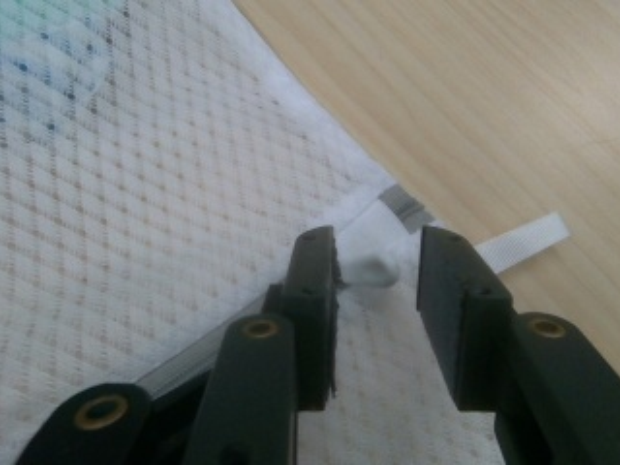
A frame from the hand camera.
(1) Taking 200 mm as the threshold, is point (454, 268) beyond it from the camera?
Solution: No
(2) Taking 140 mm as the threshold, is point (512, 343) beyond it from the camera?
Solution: No
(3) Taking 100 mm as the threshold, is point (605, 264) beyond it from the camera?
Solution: Yes
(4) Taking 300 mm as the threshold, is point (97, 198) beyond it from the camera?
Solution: No
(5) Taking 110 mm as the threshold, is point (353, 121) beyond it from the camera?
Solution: Yes
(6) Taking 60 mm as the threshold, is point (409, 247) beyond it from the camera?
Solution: Yes
